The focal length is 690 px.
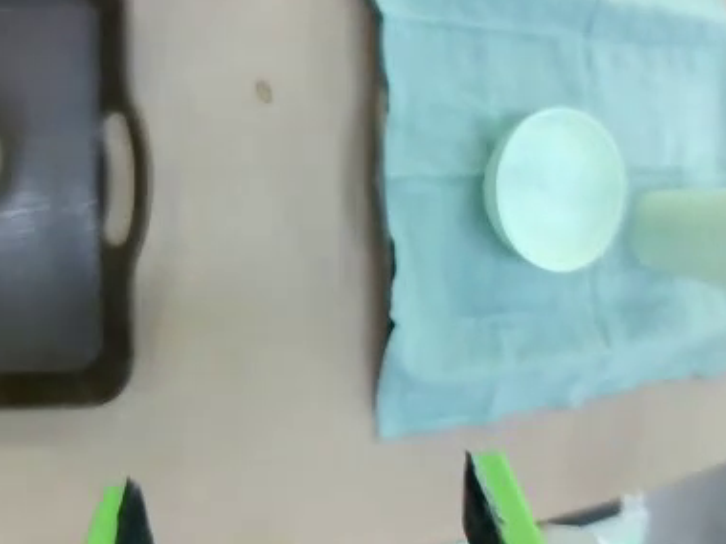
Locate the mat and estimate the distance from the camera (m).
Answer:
(464, 35), 0.468 m

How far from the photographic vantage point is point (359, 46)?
1.607 feet

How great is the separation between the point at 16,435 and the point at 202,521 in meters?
0.15

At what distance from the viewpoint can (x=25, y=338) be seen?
406 mm

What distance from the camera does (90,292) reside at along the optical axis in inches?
16.69

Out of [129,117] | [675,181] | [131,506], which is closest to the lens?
[131,506]

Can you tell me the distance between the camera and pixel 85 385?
16.51 inches

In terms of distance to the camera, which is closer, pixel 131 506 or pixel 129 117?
pixel 131 506

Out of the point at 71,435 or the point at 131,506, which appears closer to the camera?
the point at 131,506

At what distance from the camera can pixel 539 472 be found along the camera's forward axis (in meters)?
0.57

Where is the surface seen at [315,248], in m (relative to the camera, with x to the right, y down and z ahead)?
(-0.034, -0.017, 0.494)

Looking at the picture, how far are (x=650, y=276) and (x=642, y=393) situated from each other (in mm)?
117

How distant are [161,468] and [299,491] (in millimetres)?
106

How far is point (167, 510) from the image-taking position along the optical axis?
0.47 meters

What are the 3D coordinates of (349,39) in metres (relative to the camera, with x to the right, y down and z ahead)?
(-0.007, -0.168, 0.486)

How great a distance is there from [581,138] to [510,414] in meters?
0.21

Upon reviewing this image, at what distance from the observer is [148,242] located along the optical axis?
438mm

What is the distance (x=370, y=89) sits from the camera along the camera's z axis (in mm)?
499
